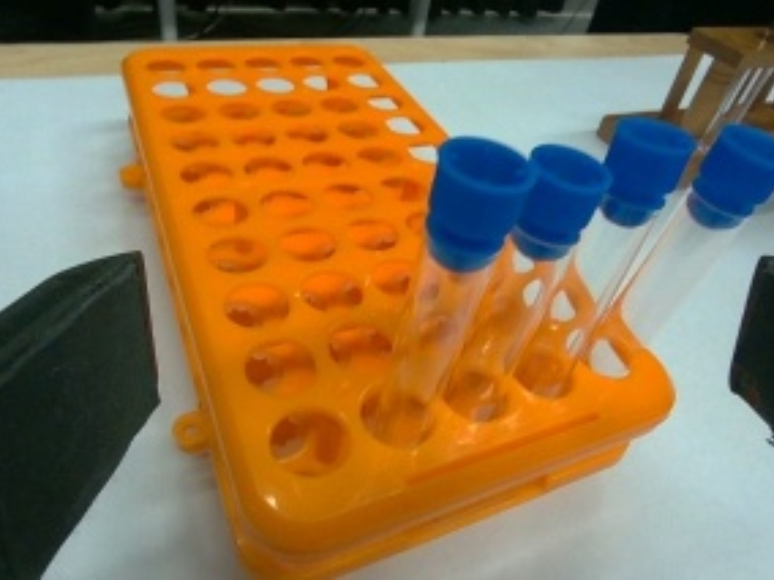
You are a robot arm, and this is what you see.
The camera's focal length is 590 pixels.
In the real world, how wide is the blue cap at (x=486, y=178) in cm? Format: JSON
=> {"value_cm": 1.4}
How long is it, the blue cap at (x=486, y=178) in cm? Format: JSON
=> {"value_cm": 2.2}
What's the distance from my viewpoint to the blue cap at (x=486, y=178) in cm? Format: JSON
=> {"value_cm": 9.9}
